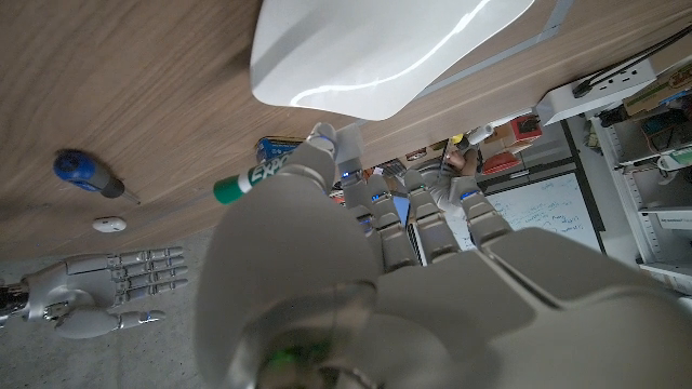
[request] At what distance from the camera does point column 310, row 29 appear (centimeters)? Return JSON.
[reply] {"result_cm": 18.5}
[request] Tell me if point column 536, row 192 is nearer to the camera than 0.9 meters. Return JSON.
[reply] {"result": false}
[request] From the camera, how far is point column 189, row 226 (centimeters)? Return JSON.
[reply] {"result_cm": 80.2}
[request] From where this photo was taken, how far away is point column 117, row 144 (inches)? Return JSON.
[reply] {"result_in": 11.4}
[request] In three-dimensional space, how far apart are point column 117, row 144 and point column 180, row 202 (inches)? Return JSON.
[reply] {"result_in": 11.2}
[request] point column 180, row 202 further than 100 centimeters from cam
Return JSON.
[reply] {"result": false}
